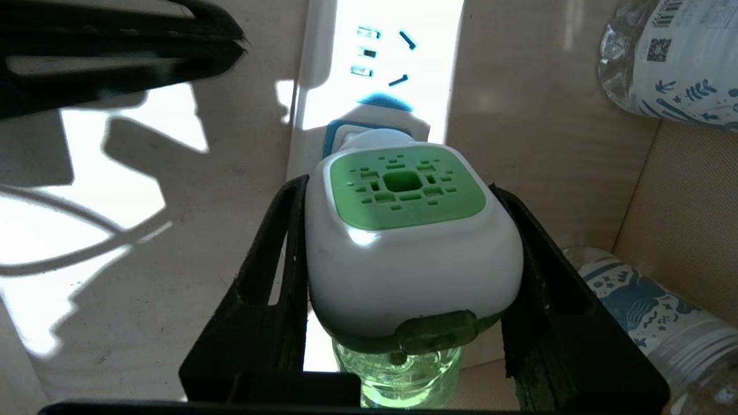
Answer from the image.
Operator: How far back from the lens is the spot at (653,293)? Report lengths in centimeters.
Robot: 20.5 cm
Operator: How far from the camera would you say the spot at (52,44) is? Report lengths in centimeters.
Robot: 8.8 cm
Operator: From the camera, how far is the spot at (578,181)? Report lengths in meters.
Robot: 0.235 m
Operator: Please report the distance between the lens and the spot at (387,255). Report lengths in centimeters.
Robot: 7.6 cm
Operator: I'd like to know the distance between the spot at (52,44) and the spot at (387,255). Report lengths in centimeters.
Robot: 9.5 cm
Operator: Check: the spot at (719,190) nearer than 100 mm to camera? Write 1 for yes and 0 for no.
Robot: 0
